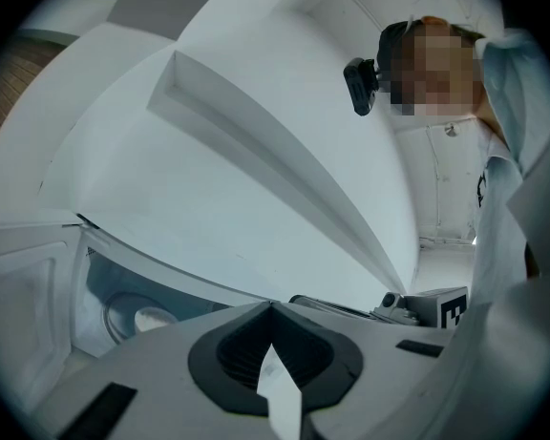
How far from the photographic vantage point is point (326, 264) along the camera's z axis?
2.517 ft

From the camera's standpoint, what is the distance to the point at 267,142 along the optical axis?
1.726 feet

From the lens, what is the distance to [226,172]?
0.477 meters

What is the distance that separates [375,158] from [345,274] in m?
0.821

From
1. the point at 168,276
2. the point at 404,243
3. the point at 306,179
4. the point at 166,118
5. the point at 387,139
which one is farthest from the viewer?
the point at 404,243

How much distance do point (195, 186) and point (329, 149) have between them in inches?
20.71

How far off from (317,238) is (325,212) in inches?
5.84

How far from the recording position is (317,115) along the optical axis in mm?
509

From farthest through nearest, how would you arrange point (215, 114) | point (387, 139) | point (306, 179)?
1. point (387, 139)
2. point (306, 179)
3. point (215, 114)

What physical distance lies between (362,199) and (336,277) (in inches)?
19.49

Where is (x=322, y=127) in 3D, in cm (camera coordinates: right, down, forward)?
(19.2, -38.0, 52.0)

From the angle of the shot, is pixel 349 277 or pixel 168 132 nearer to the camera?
pixel 168 132

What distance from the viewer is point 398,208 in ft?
3.868

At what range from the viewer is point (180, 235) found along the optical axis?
1.308 feet

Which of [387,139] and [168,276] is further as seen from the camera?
[387,139]

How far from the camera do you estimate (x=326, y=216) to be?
75.7 centimetres

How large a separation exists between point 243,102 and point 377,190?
2.973ft

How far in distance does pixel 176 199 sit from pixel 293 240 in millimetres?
485

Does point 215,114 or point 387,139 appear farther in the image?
point 387,139

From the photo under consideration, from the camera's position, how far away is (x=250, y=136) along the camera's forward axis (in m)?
0.521

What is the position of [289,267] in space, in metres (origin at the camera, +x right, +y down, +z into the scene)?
(0.067, 0.216, 0.626)

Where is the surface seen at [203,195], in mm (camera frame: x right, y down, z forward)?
(-230, -82, 437)

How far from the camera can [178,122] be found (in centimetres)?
38.0
